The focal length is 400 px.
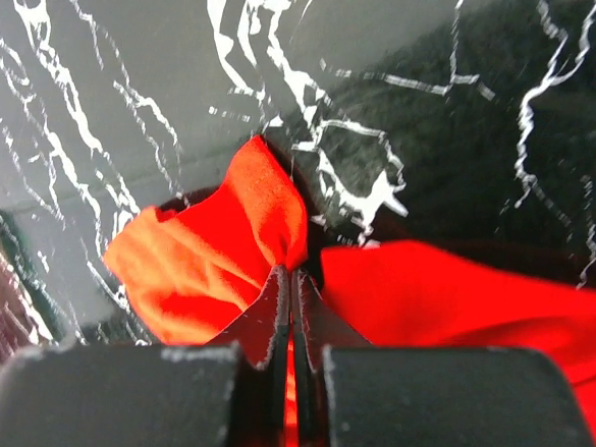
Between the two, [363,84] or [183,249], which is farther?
[183,249]

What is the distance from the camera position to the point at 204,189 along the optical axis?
0.546 ft

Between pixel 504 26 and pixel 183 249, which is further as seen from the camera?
pixel 183 249

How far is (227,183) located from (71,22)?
0.106m

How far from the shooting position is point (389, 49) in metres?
0.108

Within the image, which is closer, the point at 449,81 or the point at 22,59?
the point at 449,81

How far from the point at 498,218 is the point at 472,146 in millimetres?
21

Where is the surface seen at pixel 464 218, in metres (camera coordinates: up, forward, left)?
(0.001, 0.113, -0.047)

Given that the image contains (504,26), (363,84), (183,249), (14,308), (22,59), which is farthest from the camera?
(14,308)

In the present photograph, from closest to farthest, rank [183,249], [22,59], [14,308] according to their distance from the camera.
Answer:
[183,249]
[22,59]
[14,308]

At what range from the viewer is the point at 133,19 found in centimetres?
15.4

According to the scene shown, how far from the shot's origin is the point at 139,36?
0.511ft

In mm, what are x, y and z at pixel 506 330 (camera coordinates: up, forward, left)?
(-30, 113, -59)

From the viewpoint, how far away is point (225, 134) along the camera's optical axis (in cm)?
15.0

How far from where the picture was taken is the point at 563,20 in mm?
87

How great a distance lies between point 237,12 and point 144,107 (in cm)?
6.4

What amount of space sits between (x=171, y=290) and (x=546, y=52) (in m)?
0.163

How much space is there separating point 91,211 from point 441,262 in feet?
0.624

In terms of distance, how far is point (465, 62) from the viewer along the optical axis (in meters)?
0.100

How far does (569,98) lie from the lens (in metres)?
0.091

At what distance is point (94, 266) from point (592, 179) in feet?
0.812

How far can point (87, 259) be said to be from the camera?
24.5 cm

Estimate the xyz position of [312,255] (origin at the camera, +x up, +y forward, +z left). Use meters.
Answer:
(-0.012, 0.147, -0.005)
